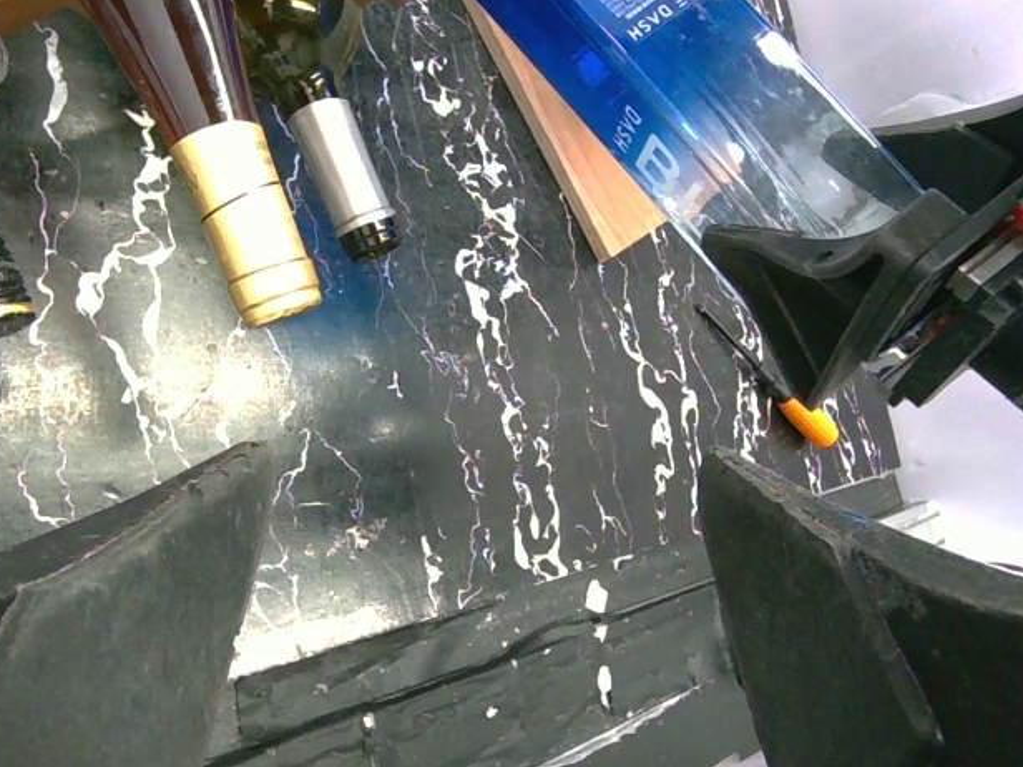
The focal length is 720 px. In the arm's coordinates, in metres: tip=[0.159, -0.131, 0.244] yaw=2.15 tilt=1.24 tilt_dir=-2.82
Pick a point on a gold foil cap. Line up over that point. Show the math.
Gold foil cap: pixel (220, 155)
Going straight down, the gripper lands at: (181, 526)
Gap right in the picture ≈ -0.037 m (measured parallel to the ground, though from here the point appears right of the landing spot)
Gap up in the picture ≈ 0.104 m
Picture right, in the arm's axes = (cos(yaw), sin(yaw)) = (cos(2.15), sin(2.15)) = (-0.547, 0.837)
Picture up, in the arm's axes = (-sin(yaw), cos(yaw)) = (-0.837, -0.547)
Move = gap right · picture right + gap up · picture up = -0.037 · (-0.547, 0.837) + 0.104 · (-0.837, -0.547) = (-0.067, -0.088) m
New position = tip + move = (0.159, -0.131) + (-0.067, -0.088) = (0.092, -0.219) m
Distance to move = √((-0.067)² + (-0.088)²) = 0.111 m
Already lined up (within 0.02 m)? 0.111 ≥ 0.02, so no
